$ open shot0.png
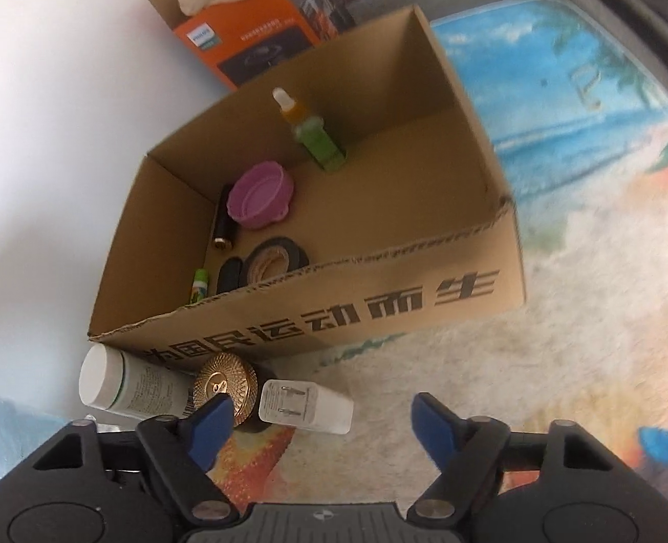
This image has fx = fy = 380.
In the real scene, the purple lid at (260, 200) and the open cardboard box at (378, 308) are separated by twenty-one centimetres, point to point.
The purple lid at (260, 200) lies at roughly thirty-seven centimetres from the camera.
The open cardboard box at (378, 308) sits twenty centimetres from the camera.
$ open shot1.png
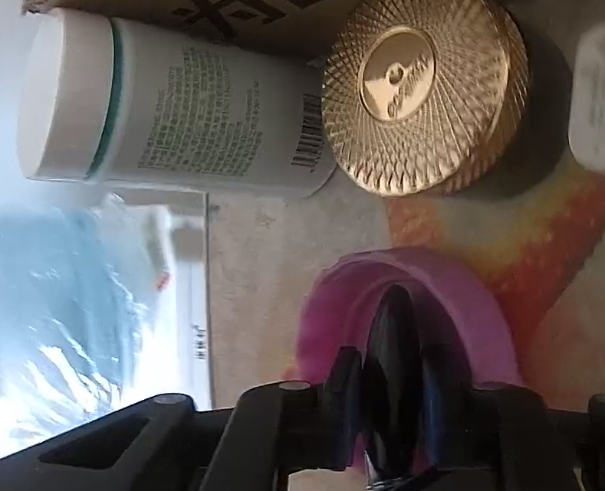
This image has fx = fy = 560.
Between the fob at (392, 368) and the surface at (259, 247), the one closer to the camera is the fob at (392, 368).
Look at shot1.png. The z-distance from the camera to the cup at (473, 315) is twelve centimetres.
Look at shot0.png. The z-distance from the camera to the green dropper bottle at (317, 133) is thirty-one centimetres.
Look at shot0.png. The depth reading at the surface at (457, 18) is thirty-eight centimetres.
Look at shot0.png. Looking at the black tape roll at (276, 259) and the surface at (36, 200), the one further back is the surface at (36, 200).
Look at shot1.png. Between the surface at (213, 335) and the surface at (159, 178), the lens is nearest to the surface at (159, 178).
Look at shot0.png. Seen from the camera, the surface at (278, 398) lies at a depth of twenty-two centimetres.
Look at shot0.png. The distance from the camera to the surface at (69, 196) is seventy-five centimetres.
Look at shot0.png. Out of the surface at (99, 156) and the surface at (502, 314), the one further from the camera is the surface at (99, 156).
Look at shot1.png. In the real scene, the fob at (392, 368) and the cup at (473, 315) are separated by two centimetres, point to point.
